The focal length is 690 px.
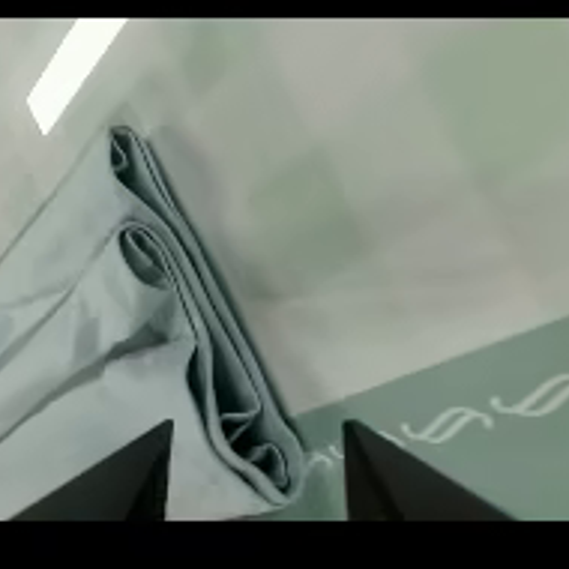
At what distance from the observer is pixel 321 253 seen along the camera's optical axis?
24.9cm

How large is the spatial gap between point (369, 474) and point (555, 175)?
97mm

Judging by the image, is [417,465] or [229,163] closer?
[417,465]

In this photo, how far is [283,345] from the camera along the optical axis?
0.891 ft

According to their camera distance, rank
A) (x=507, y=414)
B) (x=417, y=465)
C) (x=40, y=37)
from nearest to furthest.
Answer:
(x=417, y=465), (x=507, y=414), (x=40, y=37)

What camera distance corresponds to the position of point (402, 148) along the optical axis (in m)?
0.220

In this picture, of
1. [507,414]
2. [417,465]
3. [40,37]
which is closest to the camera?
[417,465]

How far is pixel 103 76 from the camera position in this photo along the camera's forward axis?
298 millimetres

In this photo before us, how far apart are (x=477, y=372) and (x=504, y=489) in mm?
39

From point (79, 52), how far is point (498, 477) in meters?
0.244

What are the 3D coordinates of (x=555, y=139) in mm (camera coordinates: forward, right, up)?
(192, 74, 39)

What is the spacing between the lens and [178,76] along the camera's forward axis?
0.272 metres

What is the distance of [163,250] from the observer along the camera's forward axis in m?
0.285

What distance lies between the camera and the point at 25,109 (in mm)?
340

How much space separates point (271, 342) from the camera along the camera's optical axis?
27.5 cm

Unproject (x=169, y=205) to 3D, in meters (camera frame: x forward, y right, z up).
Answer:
(0.286, -0.048, 0.033)

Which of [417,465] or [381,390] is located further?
[381,390]

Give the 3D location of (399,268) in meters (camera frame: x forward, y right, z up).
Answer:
(0.230, 0.038, 0.005)

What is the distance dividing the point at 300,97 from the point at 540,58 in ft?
0.261

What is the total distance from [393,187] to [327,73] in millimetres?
44

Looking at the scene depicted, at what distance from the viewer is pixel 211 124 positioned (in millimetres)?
267

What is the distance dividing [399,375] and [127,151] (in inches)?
5.84
